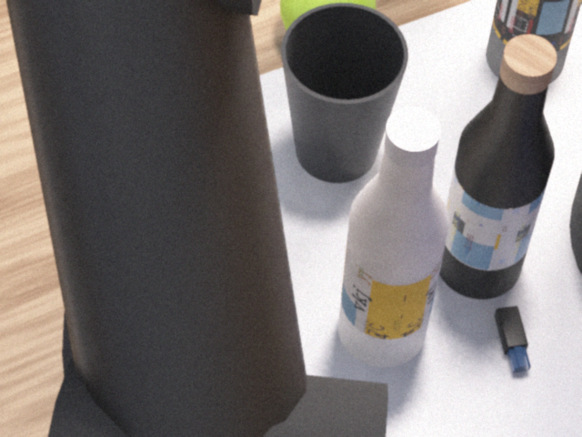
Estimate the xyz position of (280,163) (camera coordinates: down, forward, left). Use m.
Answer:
(-0.040, 1.121, 0.008)

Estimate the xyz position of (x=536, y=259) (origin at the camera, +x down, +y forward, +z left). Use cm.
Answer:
(2.8, 108.4, -17.1)

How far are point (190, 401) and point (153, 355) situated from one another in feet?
0.061

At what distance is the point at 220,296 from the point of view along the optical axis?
47.9 centimetres

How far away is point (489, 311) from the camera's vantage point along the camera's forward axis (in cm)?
106.0

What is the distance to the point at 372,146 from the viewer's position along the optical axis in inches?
42.52

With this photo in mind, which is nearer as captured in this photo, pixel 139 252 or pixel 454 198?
pixel 139 252

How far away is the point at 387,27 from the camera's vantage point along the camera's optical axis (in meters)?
1.051

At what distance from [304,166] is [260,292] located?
629 mm

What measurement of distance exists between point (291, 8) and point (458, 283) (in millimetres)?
240

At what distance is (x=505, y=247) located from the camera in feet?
3.306

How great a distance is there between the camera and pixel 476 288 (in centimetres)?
105.3

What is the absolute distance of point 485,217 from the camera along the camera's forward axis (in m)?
0.979

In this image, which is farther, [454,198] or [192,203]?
[454,198]

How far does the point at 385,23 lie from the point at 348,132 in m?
0.078

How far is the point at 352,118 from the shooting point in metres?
1.029

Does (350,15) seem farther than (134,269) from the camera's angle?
Yes
